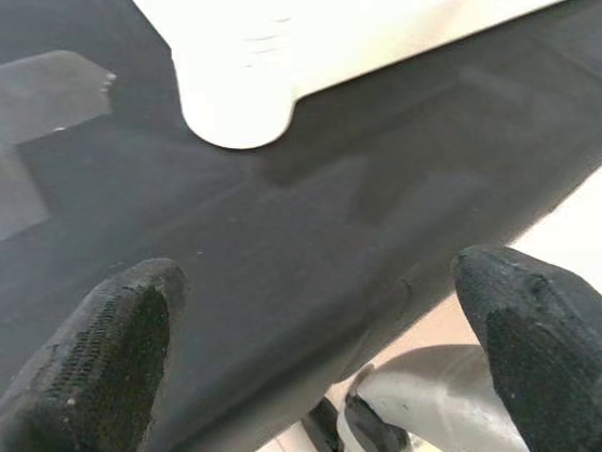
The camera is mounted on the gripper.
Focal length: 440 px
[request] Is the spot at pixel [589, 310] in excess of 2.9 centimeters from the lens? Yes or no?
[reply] Yes.
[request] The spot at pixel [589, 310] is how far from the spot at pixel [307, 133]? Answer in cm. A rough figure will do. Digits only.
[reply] 18
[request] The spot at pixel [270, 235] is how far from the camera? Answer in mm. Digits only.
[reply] 199
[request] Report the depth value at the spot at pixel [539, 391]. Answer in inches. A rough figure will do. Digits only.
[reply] 3
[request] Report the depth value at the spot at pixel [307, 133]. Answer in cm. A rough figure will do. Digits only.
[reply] 23
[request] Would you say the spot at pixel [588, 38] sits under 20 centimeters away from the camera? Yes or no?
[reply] No.
